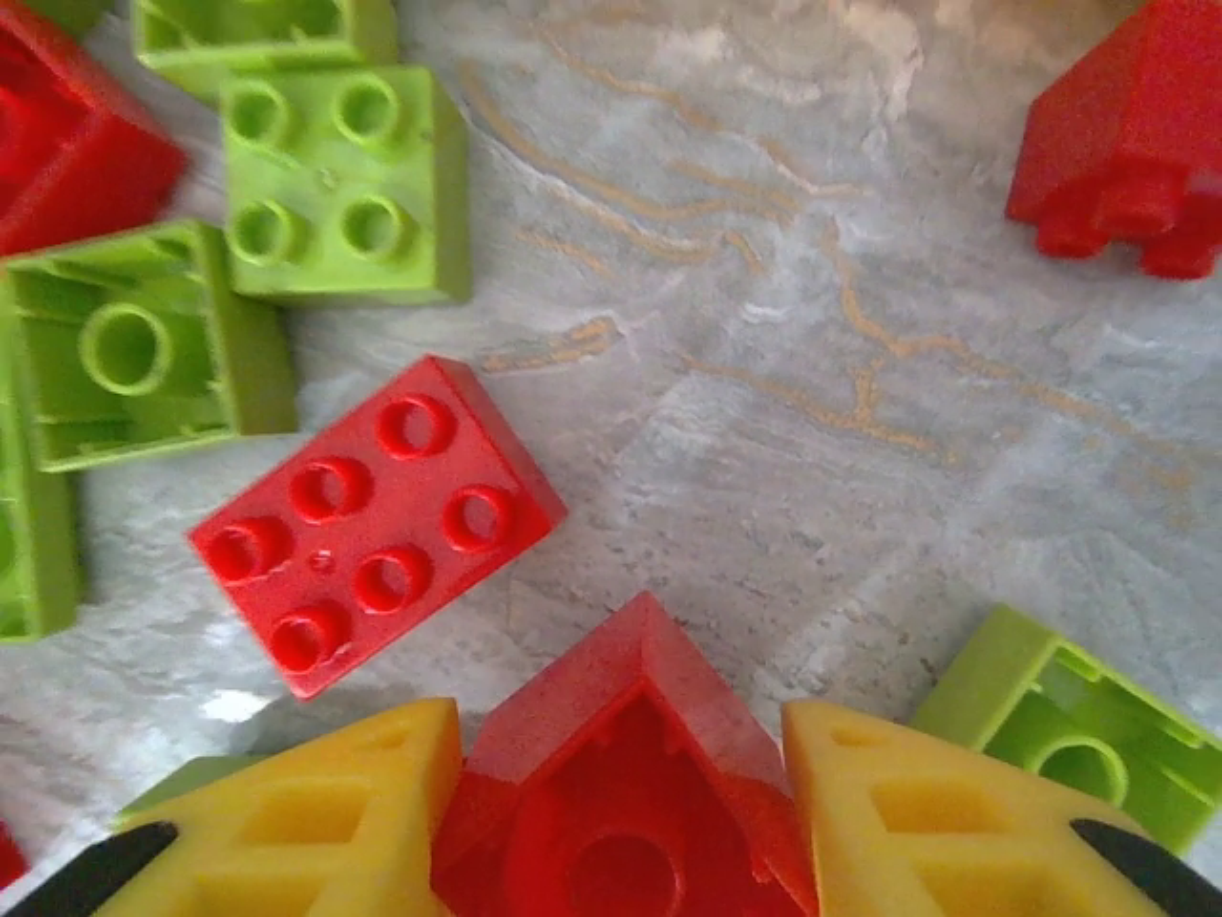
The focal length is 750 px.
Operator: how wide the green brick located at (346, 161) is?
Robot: Around 3.5 cm across.
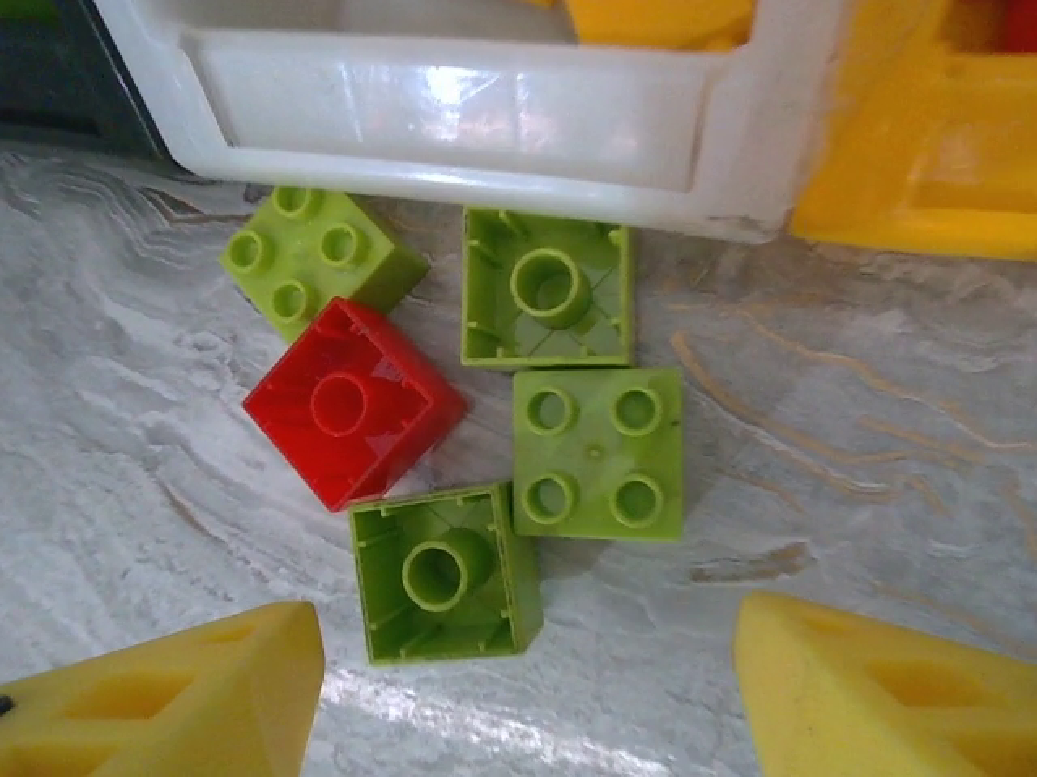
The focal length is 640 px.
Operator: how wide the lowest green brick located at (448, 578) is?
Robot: Around 3.5 cm across.
